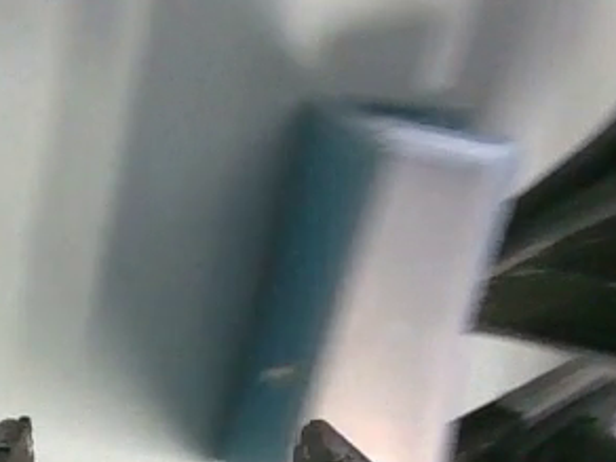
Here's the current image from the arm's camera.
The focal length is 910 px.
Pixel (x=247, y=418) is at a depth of 9.3 inches.
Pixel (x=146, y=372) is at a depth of 7.9 inches.
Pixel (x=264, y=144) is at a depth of 8.3 inches.
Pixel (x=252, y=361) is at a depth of 9.3 inches.
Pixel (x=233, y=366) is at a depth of 9.0 inches.
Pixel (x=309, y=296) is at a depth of 8.9 inches.
